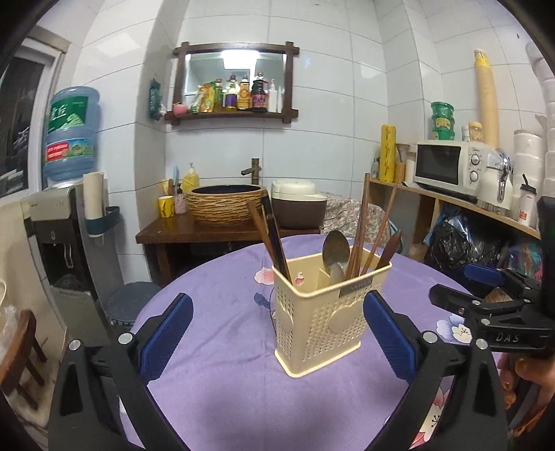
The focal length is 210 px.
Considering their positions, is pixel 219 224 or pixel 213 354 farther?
pixel 219 224

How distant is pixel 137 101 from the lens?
62.7 cm

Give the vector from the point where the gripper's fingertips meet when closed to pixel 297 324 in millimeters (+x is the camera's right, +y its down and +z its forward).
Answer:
(20, 61, 76)

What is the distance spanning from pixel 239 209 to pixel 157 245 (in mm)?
388

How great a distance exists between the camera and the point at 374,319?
0.094 m

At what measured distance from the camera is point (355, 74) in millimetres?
1094

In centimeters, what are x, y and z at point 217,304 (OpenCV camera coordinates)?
(-11.9, 14.0, 38.9)

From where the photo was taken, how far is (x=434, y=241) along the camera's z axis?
0.730 metres

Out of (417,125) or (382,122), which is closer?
(417,125)

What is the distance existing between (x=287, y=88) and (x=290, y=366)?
1.311 m

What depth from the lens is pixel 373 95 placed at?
3.801 feet

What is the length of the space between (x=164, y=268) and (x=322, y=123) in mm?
1196

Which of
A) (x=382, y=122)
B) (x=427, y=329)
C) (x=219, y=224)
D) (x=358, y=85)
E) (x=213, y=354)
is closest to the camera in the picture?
(x=213, y=354)

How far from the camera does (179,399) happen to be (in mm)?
186

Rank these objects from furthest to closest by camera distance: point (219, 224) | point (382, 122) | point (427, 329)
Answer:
point (382, 122) > point (219, 224) > point (427, 329)

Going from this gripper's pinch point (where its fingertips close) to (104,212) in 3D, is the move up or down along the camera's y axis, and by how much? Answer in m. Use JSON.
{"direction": "up", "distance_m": 0.111}

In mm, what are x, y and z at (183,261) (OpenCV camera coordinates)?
(-500, 151, 1038)

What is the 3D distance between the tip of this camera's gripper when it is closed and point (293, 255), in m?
0.473

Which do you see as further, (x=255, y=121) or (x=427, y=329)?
(x=255, y=121)

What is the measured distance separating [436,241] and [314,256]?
0.755 m

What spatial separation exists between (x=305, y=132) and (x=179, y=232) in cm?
91.8

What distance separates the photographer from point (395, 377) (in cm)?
22.1

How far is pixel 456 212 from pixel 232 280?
0.937 metres

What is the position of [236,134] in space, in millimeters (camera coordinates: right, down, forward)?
(-240, -569, 1125)

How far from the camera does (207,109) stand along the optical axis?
0.967 m

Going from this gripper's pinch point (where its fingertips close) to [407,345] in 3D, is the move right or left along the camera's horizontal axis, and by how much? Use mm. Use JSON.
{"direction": "right", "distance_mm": 50}

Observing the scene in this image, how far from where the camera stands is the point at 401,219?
48.60 inches
